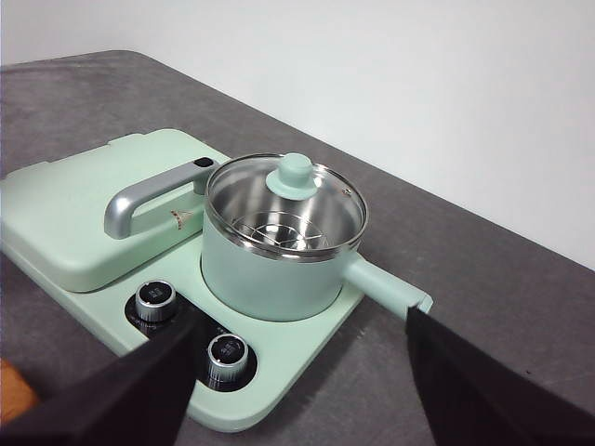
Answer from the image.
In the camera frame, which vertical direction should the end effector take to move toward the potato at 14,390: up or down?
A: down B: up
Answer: A
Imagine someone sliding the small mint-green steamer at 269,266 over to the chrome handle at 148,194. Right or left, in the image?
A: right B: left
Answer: B
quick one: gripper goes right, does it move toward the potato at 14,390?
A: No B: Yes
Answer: A
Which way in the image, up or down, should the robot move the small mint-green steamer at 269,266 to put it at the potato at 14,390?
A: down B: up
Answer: A
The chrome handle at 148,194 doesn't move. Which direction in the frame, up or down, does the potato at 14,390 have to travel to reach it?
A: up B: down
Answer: A
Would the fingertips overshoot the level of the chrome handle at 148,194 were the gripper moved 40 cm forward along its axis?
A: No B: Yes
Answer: B
